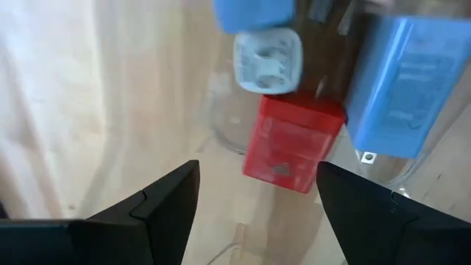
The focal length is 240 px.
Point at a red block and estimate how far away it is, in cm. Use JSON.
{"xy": [290, 143], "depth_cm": 13.9}
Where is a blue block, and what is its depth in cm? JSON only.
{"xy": [408, 87], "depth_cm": 9.4}
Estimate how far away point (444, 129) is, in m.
0.148
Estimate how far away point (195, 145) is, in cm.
20.0
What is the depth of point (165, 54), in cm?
17.2
